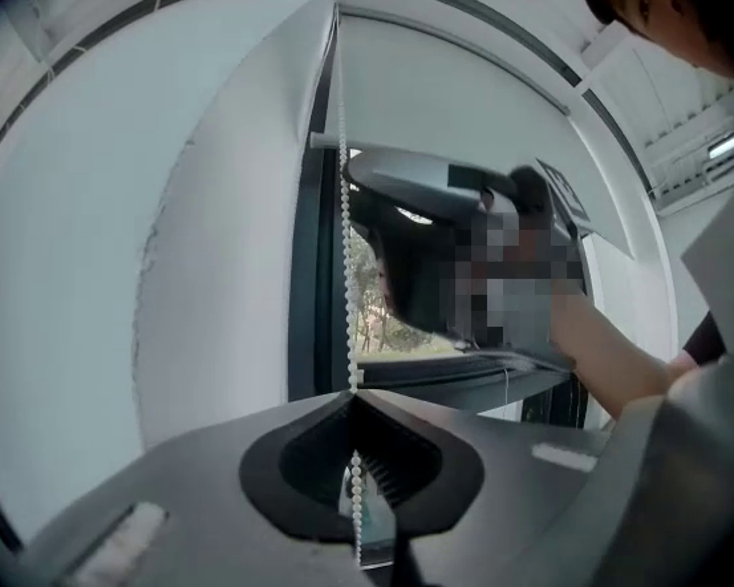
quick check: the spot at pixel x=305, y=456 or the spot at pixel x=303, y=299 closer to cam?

The spot at pixel x=305, y=456

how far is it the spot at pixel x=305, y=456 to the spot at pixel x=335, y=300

24.7 centimeters

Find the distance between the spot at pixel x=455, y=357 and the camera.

34.6 centimeters

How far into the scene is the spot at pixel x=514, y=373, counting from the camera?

37.6 centimeters

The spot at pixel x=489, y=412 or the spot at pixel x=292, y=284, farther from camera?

The spot at pixel x=489, y=412

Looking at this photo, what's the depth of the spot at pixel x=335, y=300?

29.9 centimeters

